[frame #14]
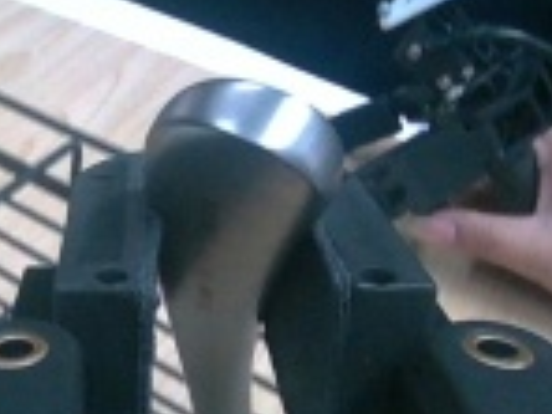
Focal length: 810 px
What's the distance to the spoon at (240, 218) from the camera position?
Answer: 92 millimeters
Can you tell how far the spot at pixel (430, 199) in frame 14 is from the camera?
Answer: 388 millimeters
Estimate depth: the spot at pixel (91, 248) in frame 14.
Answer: 84 millimeters
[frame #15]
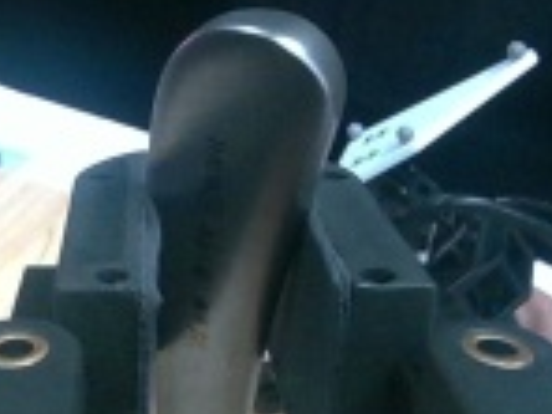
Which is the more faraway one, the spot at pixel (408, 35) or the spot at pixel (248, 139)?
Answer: The spot at pixel (408, 35)
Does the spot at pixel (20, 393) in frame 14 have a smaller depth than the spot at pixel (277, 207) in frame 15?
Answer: Yes
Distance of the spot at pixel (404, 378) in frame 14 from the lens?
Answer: 81 millimeters
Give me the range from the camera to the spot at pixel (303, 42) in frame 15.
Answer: 87 millimeters
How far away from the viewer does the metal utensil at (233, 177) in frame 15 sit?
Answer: 92 millimeters
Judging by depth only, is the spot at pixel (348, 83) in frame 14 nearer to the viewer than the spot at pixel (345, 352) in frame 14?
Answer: No
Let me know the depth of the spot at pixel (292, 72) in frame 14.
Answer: 1406 millimeters
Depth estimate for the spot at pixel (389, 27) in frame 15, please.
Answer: 1178 millimeters
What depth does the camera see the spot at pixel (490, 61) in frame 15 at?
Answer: 1154 millimeters
